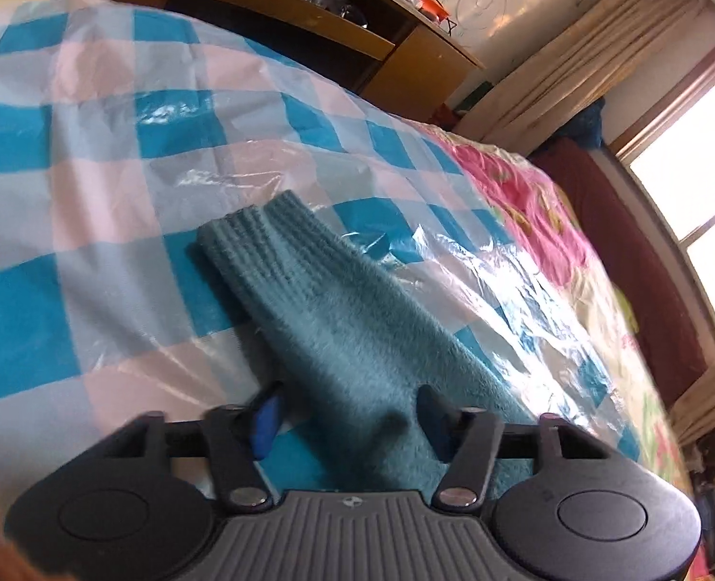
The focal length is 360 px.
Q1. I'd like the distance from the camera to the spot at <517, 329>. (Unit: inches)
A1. Looks like 12.1 inches.

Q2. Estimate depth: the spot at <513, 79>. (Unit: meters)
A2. Estimated at 1.678 meters.

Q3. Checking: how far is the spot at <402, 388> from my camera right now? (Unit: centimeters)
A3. Approximately 15.9 centimeters.

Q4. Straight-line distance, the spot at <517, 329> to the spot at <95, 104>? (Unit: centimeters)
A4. Somewhere around 37.8 centimeters.

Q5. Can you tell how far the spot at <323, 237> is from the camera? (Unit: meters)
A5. The camera is 0.192 meters from the spot at <323, 237>.

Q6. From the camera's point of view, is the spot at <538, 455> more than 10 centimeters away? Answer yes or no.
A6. no

